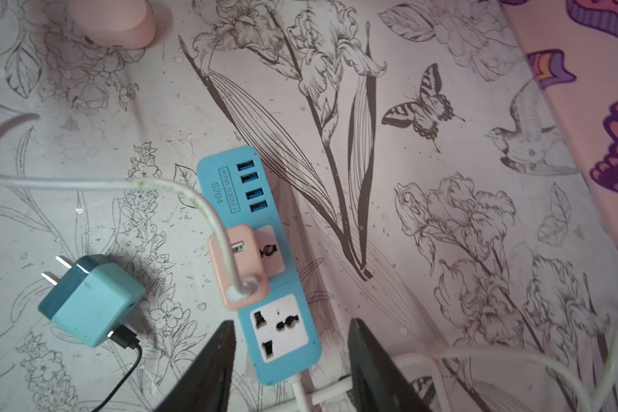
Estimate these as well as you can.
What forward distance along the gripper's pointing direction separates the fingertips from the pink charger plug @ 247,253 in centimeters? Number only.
4.0
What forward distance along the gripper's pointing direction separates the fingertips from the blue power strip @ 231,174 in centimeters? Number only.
10.6
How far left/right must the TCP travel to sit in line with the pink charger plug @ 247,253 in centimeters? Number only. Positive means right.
-2.5
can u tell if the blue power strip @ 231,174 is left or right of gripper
left
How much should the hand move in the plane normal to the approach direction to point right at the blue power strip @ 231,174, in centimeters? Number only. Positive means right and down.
[-4.7, -2.4]
